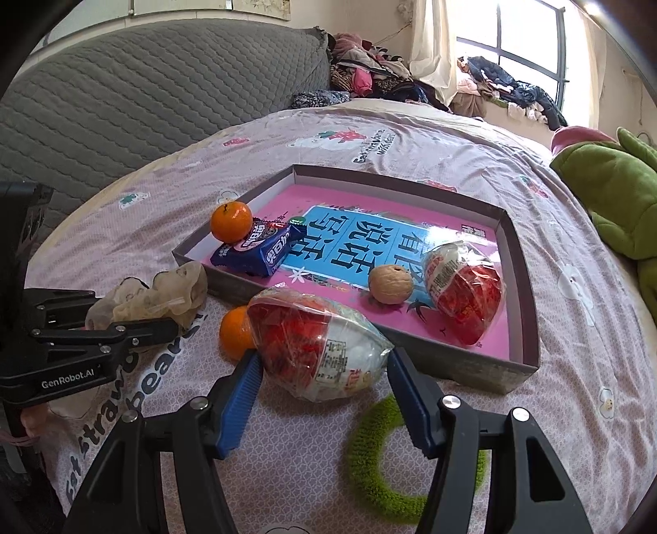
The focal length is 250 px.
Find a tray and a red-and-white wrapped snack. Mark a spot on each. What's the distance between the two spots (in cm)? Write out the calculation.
Tray: pixel (522, 263), depth ~ 18.0 cm
Red-and-white wrapped snack: pixel (320, 345), depth ~ 10.4 cm
Offset in the image plane ~ 18.9 cm
Depth offset = 18.0 - 10.4 = 7.6 cm
Total distance = sqrt(offset in the image plane**2 + depth offset**2) = sqrt(18.9**2 + 7.6**2) = 20.4 cm
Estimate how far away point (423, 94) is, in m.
1.408
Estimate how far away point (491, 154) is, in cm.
47.5
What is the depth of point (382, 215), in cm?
28.0
